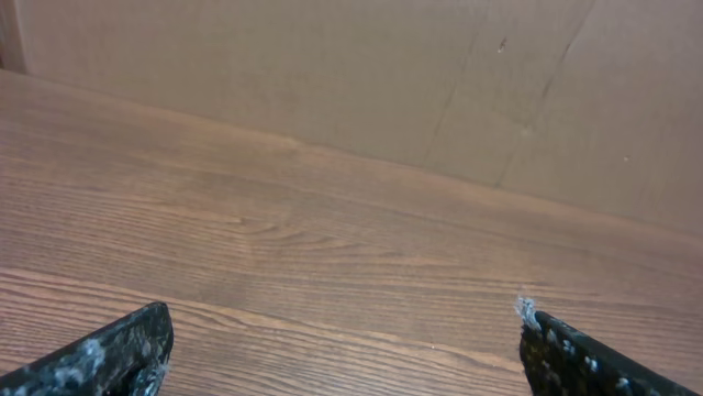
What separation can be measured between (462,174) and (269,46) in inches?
15.45

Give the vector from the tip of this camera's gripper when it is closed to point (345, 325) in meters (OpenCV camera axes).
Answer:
(-0.005, 0.075, 0.212)

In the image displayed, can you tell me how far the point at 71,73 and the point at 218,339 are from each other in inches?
22.31

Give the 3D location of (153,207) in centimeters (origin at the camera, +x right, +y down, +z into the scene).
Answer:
(-21.0, 0.9, 37.5)

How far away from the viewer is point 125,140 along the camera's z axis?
18.76 inches

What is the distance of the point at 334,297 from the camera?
32.9 centimetres

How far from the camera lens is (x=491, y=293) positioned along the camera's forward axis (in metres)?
0.389

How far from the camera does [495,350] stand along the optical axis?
1.057 feet

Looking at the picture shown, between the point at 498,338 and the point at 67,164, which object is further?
the point at 67,164

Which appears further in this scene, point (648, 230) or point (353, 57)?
point (648, 230)

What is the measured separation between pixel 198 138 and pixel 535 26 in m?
0.530

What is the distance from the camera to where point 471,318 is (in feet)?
1.144

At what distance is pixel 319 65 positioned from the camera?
22.15 inches

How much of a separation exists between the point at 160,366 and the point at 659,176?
2.711ft

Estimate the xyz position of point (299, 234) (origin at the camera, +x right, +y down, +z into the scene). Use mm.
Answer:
(-59, 40, 395)

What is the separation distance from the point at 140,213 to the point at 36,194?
98mm

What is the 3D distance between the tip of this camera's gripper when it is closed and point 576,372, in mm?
52

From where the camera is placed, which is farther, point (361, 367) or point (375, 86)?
point (375, 86)

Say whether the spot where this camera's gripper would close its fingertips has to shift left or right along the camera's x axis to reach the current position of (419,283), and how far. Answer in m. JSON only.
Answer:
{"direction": "right", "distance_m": 0.070}

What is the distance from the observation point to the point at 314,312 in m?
0.309

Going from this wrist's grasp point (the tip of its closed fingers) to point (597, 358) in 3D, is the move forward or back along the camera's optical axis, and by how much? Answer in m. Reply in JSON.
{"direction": "back", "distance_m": 0.026}

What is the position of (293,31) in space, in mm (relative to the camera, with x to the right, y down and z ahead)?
(-89, -253, 539)

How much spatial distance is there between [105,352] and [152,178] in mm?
398

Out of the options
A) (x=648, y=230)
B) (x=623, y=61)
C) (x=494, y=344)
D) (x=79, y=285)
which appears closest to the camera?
(x=79, y=285)

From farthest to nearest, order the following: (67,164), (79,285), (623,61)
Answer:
(623,61)
(67,164)
(79,285)

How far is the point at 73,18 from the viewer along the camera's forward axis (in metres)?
0.539

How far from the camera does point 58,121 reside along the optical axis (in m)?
0.476
